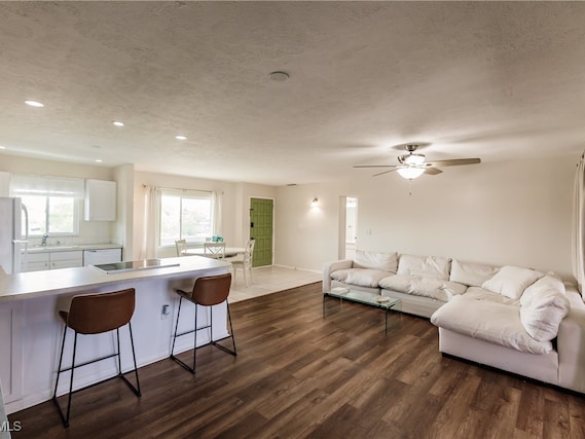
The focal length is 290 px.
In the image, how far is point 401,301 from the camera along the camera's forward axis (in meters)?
4.51

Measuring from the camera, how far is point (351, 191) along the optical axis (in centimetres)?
717

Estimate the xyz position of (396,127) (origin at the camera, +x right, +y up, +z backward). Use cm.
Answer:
(106, 94, -306)

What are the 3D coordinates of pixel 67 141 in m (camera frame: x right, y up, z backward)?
(-2.90, 1.00, -3.61)

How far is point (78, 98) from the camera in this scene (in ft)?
7.53

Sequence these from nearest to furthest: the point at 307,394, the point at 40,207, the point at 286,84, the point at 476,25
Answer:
the point at 476,25 → the point at 286,84 → the point at 307,394 → the point at 40,207

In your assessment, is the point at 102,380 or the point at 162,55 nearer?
the point at 162,55

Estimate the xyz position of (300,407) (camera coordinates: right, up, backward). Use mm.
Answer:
(59, -1474, -2291)

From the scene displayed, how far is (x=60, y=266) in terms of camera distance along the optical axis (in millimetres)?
4665

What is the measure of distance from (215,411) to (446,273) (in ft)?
14.1

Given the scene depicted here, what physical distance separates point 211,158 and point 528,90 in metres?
3.91

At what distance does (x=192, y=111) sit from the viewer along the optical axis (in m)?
2.60

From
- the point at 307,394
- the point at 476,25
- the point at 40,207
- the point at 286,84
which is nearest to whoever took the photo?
the point at 476,25

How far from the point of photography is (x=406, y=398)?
8.11 feet

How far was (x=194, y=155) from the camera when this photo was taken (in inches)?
175

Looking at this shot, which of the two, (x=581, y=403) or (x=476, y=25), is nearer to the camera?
(x=476, y=25)

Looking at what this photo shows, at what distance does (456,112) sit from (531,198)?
302 cm

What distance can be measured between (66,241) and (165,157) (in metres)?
2.57

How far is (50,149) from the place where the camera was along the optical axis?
4.08m

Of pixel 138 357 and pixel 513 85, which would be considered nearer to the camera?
pixel 513 85

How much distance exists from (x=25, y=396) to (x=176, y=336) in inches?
48.2

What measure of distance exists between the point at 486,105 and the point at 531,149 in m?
2.20

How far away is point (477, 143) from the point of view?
367 centimetres
